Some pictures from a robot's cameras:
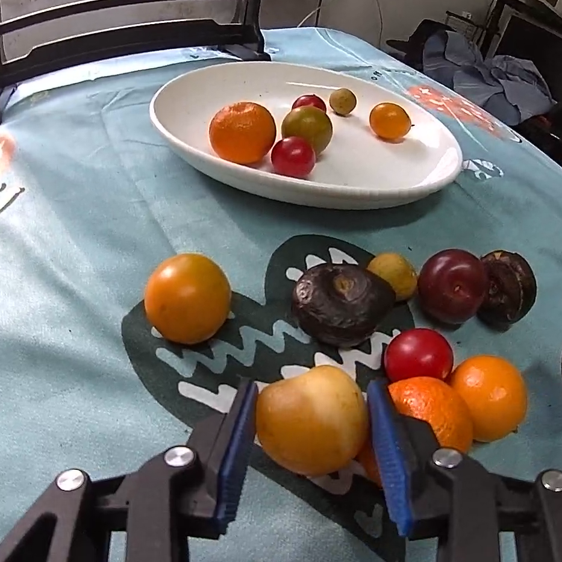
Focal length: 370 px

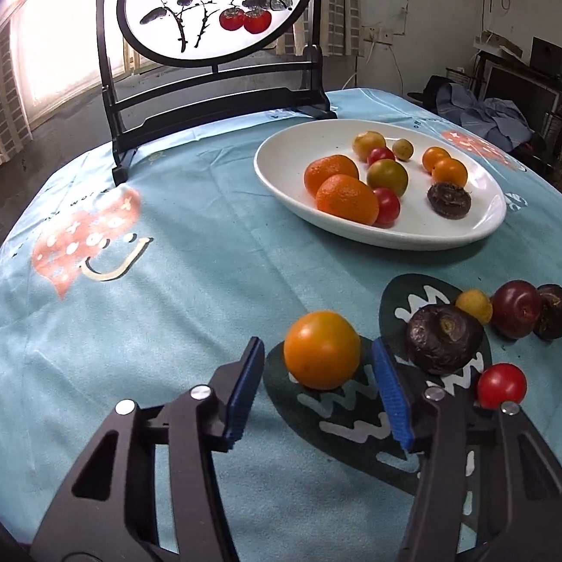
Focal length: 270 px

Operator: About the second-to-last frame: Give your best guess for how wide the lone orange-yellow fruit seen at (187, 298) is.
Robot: 3.7 centimeters
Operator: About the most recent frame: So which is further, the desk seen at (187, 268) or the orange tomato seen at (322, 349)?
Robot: the desk
